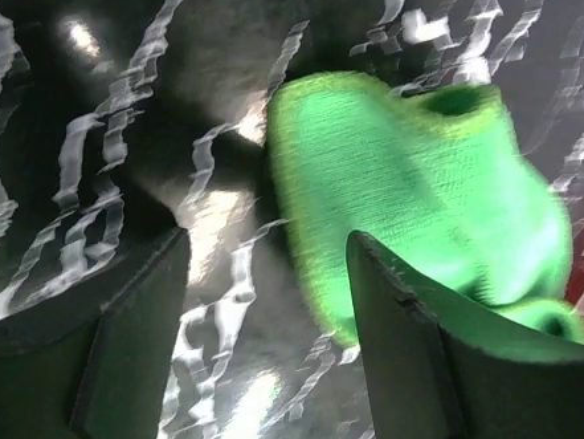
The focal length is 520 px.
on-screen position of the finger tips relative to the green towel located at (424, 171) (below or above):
Below
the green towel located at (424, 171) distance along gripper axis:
1.5 centimetres
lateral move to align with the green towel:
Right: 4.6 centimetres
